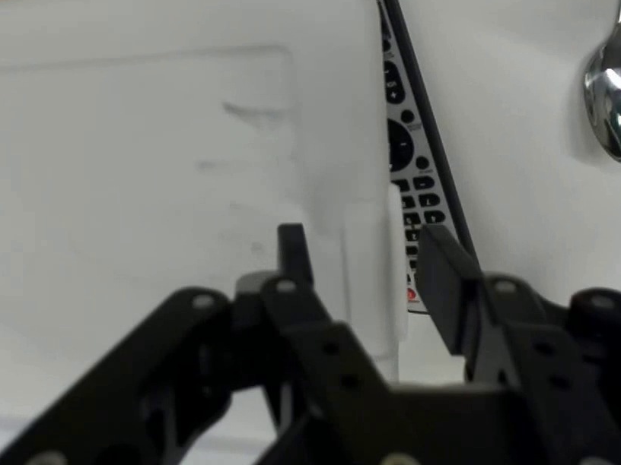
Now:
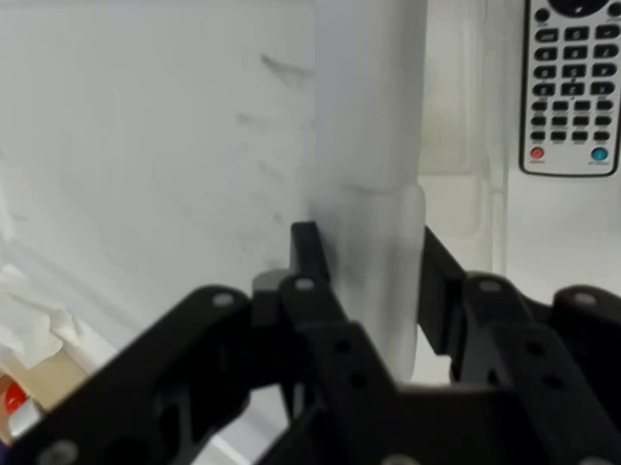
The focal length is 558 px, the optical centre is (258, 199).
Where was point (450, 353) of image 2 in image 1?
on the gripper
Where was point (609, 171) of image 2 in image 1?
hidden
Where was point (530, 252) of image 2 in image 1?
hidden
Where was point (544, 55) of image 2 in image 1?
hidden
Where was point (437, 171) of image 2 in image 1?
hidden
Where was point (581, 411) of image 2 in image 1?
on the gripper
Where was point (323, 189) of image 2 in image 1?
moved
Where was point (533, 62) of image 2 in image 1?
hidden
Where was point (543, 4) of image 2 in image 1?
hidden
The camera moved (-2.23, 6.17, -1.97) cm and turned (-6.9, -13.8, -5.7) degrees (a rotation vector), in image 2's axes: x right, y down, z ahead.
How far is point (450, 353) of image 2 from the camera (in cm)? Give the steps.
Match in image 1: it moves with the camera, so can't triangulate
Estimated depth ≈ 13.5 cm
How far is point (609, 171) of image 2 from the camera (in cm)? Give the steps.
Match in image 1: hidden, so can't triangulate
Estimated depth ≈ 32.9 cm
